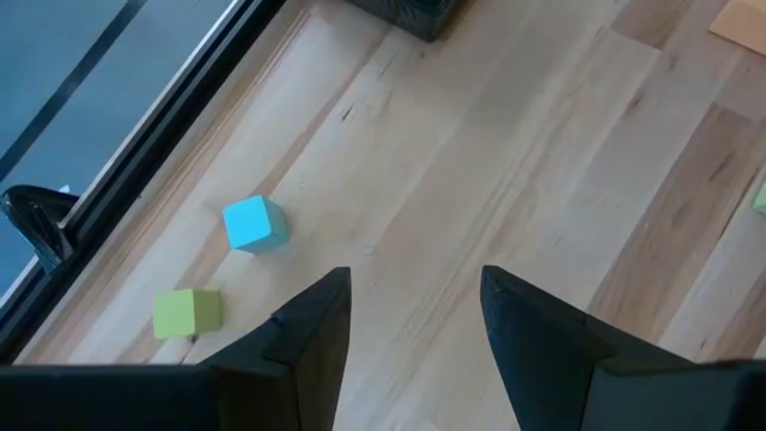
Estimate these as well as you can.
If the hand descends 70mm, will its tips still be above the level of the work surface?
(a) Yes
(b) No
(a) Yes
